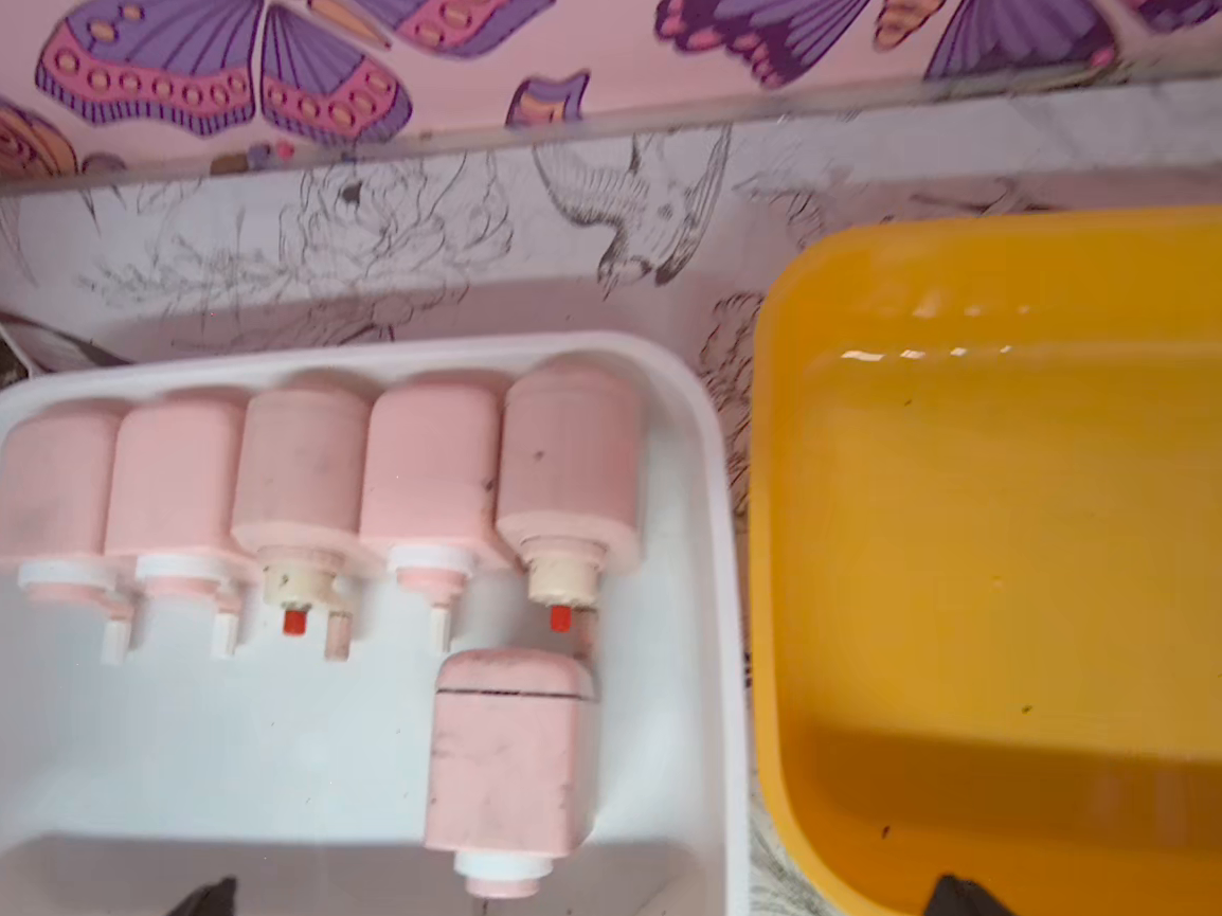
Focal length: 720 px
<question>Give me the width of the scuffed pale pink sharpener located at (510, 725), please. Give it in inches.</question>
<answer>2.3 inches.</answer>
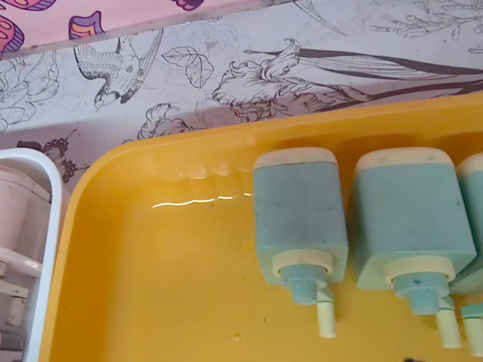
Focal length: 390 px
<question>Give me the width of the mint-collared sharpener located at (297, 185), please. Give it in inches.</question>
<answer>2.0 inches.</answer>
